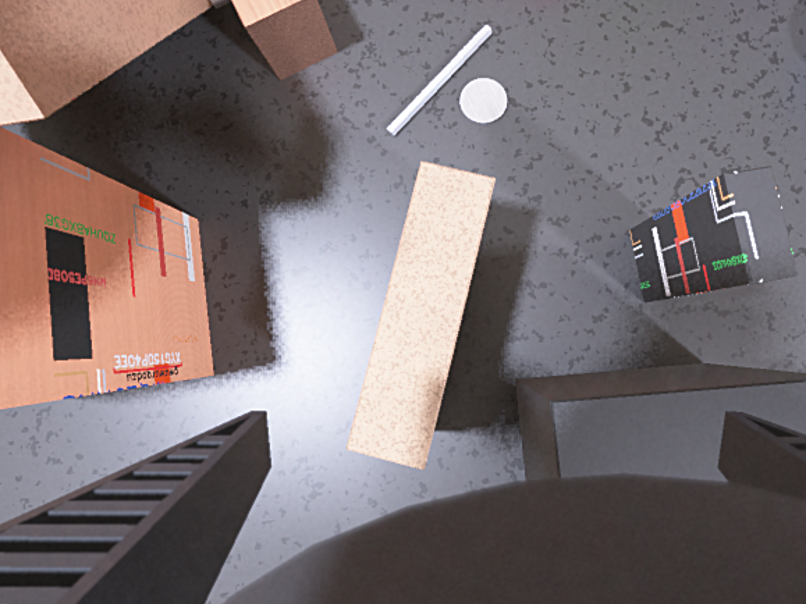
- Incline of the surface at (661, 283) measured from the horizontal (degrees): 90
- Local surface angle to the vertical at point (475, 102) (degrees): 90
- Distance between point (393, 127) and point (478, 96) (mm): 48
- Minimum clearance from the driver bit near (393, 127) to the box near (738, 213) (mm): 124
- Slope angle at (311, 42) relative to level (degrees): 90
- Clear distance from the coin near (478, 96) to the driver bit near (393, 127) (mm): 9
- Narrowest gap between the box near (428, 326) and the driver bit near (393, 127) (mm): 44
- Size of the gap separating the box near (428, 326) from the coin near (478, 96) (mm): 52
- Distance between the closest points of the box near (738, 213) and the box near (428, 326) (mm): 75
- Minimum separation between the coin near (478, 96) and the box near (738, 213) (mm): 90
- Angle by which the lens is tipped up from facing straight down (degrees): 7
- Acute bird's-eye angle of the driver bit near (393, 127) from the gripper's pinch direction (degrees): 48
